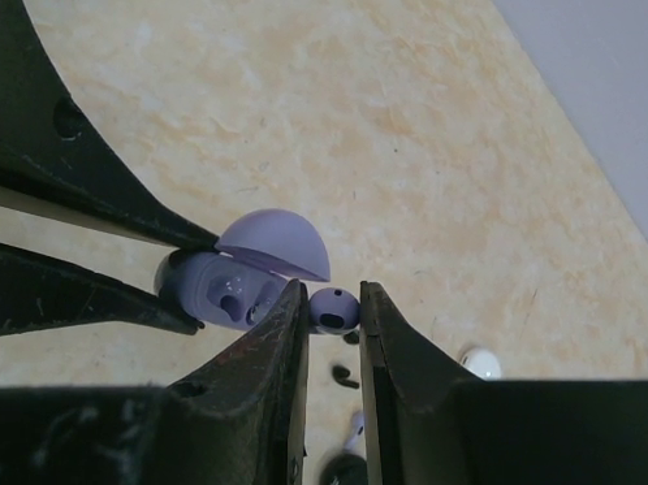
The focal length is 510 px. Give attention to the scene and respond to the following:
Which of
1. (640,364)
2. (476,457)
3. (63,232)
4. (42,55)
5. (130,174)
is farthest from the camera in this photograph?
(640,364)

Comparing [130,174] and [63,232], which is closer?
[130,174]

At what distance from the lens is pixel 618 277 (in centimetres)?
67.8

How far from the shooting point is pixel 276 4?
450mm

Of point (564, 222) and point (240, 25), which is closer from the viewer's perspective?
point (240, 25)

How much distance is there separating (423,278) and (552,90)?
34.6 cm

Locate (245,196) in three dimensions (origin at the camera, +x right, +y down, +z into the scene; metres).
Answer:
(-0.063, -0.037, 0.415)

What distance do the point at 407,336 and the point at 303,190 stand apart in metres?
0.35

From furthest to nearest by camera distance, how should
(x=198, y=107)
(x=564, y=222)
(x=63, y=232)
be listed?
(x=564, y=222) > (x=198, y=107) > (x=63, y=232)

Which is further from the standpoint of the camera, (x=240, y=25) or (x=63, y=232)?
(x=240, y=25)

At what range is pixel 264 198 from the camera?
423mm

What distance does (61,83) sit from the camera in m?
0.09

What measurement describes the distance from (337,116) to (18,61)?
0.40 metres

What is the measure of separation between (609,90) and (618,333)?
319 millimetres

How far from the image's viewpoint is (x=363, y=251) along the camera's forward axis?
467mm

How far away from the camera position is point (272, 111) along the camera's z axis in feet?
1.43

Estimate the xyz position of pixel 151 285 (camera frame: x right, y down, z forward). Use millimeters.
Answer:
(-122, 30, 371)

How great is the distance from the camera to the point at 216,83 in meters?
0.41

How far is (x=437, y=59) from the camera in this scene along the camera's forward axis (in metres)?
0.55

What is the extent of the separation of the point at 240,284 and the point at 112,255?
0.24 meters

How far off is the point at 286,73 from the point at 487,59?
276 millimetres

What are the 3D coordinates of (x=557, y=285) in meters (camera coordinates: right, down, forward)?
(0.284, 0.052, 0.606)

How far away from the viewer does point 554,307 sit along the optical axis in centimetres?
60.0
